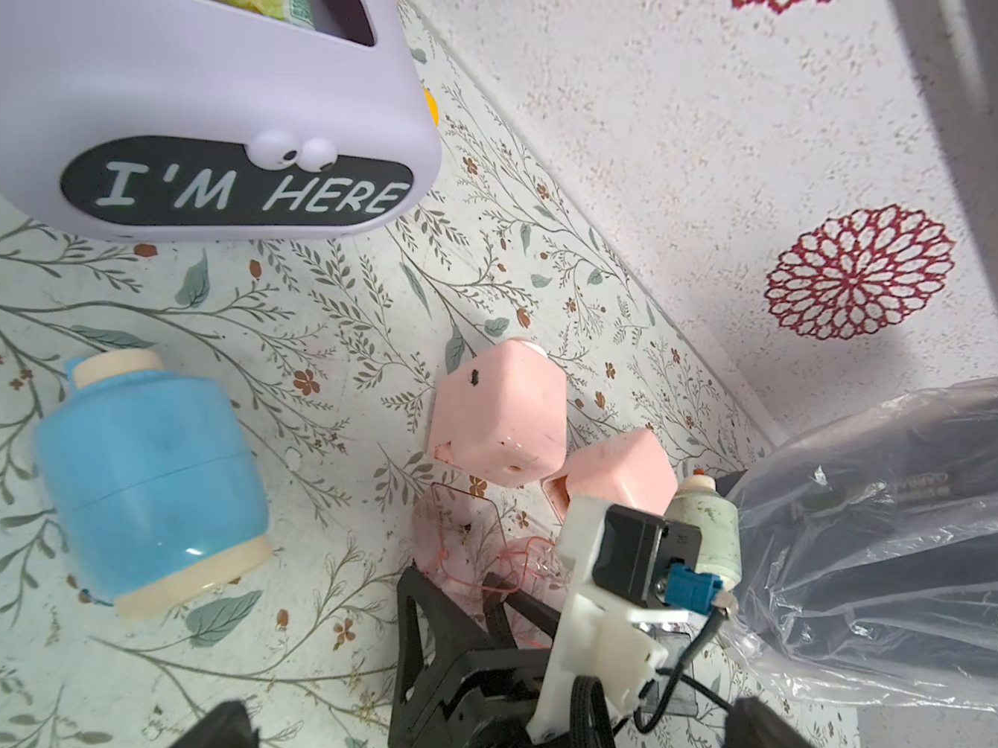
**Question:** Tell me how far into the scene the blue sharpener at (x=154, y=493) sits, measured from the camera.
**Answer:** about 14.6 centimeters

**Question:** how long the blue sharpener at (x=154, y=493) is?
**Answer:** about 7.8 centimeters

